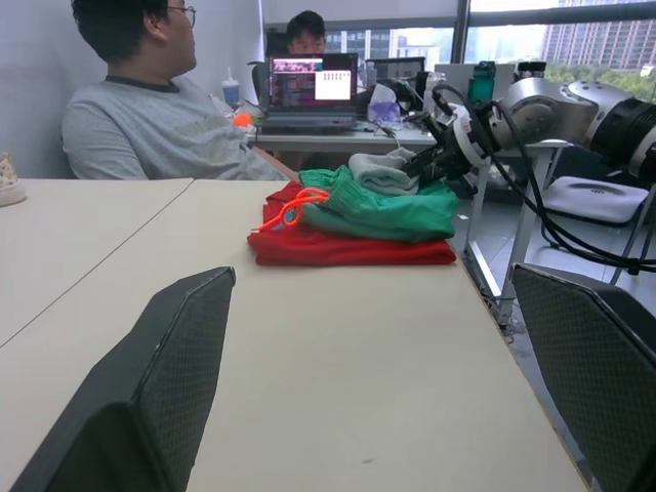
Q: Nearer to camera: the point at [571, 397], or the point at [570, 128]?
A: It's the point at [571, 397].
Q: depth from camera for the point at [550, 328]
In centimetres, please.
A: It's 8.5 cm away.
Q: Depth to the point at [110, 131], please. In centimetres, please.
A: It's roughly 85.3 cm from the lens.
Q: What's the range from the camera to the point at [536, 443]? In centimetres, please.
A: Roughly 23.3 cm.
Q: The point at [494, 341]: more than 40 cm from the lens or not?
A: no
